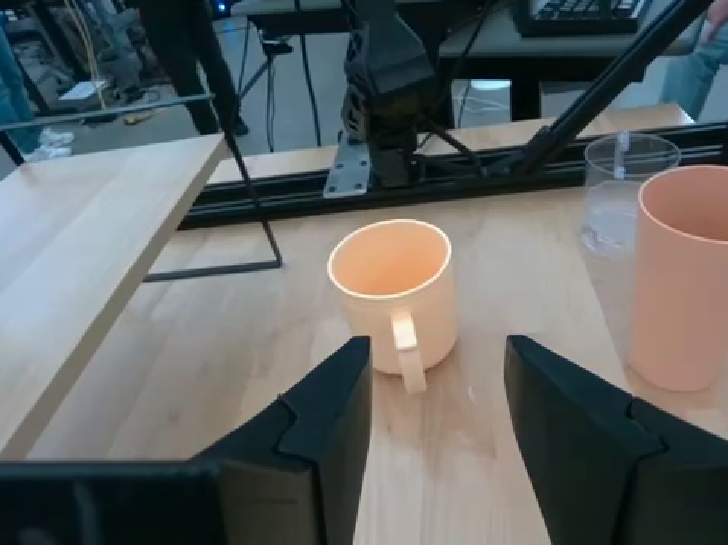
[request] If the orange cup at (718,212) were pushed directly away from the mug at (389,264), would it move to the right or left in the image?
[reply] Right.
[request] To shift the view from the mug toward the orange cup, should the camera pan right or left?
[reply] Right.
